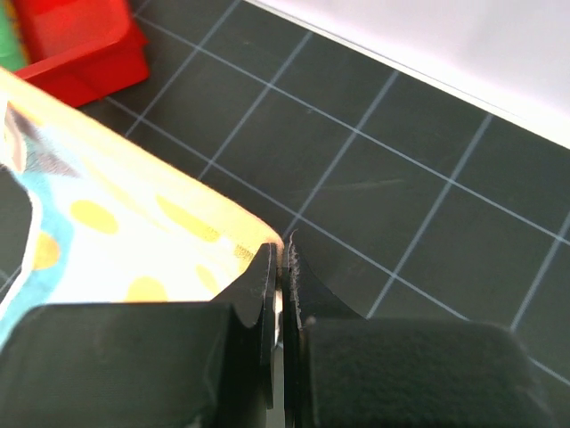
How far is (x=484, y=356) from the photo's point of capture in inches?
1.24

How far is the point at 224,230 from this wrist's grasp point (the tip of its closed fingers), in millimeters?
27

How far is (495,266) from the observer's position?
30.8 centimetres

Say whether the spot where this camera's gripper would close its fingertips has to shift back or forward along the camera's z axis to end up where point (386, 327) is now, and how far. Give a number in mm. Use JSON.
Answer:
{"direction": "back", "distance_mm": 116}

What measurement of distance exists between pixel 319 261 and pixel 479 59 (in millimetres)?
243

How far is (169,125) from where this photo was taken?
1.261 feet

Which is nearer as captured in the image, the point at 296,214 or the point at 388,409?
the point at 388,409

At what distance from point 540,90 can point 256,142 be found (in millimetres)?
273

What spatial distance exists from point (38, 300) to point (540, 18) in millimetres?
506

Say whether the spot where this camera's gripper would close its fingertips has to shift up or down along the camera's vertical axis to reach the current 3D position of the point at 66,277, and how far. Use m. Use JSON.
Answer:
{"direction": "down", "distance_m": 0.045}

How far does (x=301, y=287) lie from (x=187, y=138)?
319 millimetres

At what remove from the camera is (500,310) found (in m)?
0.298

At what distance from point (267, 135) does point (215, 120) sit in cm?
6.1

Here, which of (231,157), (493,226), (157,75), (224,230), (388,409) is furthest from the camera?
(157,75)

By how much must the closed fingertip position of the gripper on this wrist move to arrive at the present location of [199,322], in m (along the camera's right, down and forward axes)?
(-0.006, -0.008, -0.116)

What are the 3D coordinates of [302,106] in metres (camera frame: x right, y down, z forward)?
(0.017, -0.115, 0.373)

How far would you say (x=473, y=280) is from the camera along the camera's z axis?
1.008ft

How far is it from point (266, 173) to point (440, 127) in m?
0.182

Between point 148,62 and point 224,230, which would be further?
point 148,62

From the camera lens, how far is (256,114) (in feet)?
1.235

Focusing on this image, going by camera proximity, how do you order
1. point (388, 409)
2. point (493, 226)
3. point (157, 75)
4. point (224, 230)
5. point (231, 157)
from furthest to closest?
point (157, 75)
point (231, 157)
point (493, 226)
point (224, 230)
point (388, 409)

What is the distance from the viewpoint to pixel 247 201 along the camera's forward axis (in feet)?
1.150

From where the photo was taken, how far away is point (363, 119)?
361 mm

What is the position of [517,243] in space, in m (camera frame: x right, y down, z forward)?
(0.209, 0.027, 0.312)

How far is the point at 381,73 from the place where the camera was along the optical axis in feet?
1.228

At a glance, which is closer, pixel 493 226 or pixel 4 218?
pixel 493 226

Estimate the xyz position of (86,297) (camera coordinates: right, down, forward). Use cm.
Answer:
(-19.3, 8.1, 33.5)
